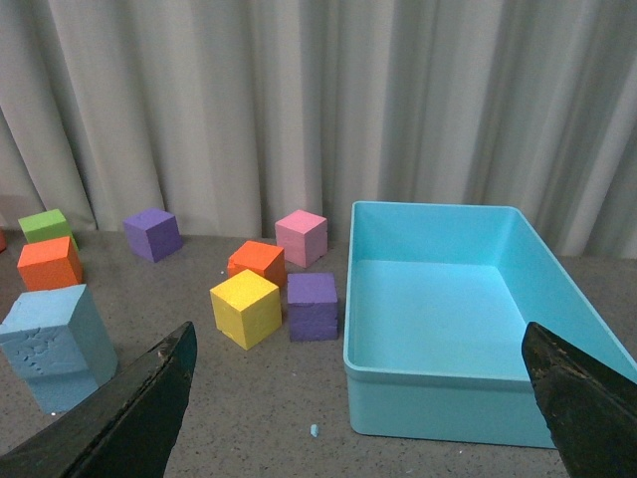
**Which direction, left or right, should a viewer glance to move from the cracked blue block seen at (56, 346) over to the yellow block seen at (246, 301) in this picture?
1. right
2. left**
1. right

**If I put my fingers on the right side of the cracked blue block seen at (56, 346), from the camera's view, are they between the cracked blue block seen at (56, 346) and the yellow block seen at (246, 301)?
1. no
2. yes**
2. yes

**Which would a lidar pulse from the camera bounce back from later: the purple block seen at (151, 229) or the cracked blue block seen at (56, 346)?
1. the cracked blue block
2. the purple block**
2. the purple block

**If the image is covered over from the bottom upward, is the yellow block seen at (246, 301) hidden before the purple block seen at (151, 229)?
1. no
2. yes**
2. yes

